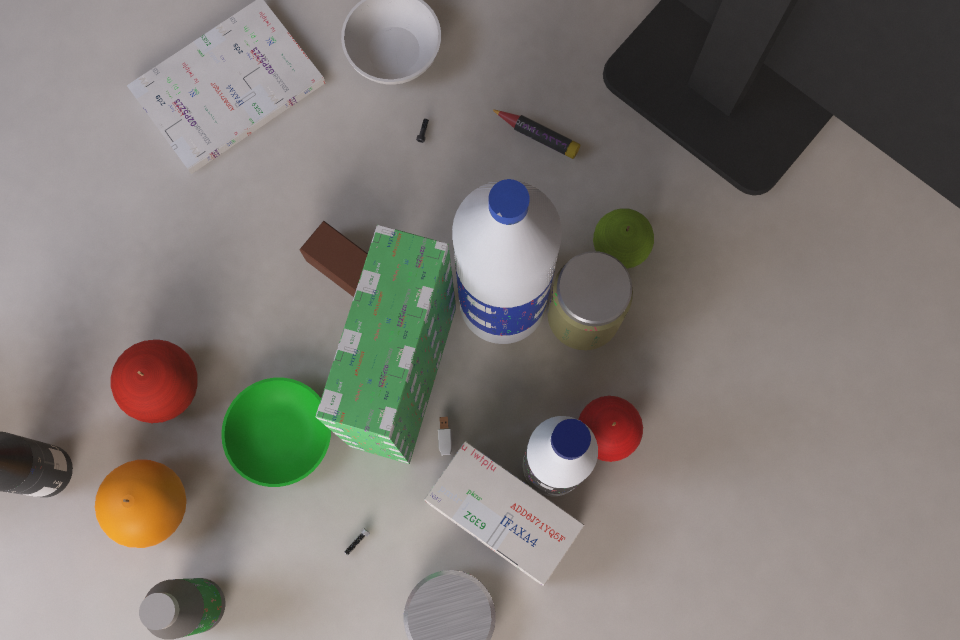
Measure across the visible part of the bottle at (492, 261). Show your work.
True size ≈ 8.0 cm
Edges: (455, 261), (556, 261)
Size in the image = 556 - 455 = 101 px
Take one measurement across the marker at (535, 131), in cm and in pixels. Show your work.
True size ≈ 10.0 cm
Edges: (493, 110), (577, 152)
Size in the image = sqrt((577 - 493)^2 + (152 - 110)^2) = 94 px
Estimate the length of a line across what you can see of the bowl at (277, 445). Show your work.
True size ≈ 10.6 cm
Edges: (258, 381), (290, 484)
Size in the image = sqrt((290 - 258)^2 + (484 - 381)^2) = 108 px
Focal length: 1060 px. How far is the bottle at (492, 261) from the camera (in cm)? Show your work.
Distance = focal length * true size / size in the image = 1060 * 8.0 / 101 = 84.0 cm
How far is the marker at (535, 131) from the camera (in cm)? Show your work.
Distance = focal length * true size / size in the image = 1060 * 10.0 / 94 = 112.8 cm
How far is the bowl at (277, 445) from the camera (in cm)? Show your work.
Distance = focal length * true size / size in the image = 1060 * 10.6 / 108 = 104.0 cm
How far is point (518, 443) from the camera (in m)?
1.043
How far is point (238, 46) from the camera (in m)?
1.126
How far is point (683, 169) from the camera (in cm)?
110.6
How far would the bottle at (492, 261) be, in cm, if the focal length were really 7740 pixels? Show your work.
Distance = focal length * true size / size in the image = 7740 * 8.0 / 101 = 613.1 cm
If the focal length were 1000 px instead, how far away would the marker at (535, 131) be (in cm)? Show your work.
Distance = focal length * true size / size in the image = 1000 * 10.0 / 94 = 106.4 cm
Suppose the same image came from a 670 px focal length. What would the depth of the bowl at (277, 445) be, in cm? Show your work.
Distance = focal length * true size / size in the image = 670 * 10.6 / 108 = 65.8 cm
